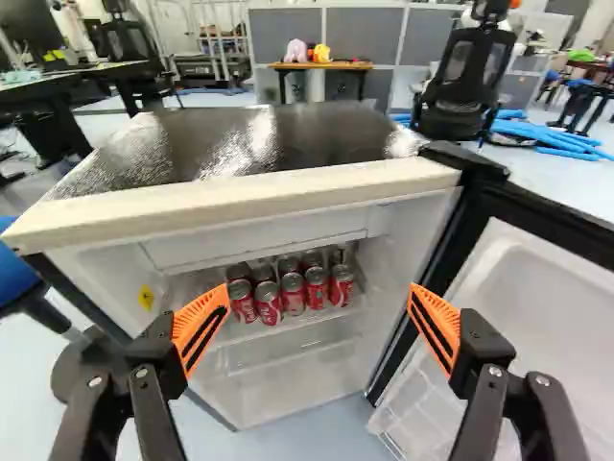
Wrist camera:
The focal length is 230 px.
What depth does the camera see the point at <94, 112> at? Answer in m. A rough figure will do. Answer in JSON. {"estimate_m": 3.6}
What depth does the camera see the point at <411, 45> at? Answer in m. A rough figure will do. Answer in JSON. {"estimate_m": 2.4}
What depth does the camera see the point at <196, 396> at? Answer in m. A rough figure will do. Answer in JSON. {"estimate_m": 0.5}
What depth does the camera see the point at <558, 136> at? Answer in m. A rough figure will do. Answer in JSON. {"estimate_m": 2.3}
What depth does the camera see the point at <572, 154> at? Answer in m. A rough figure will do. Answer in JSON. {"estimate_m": 2.3}
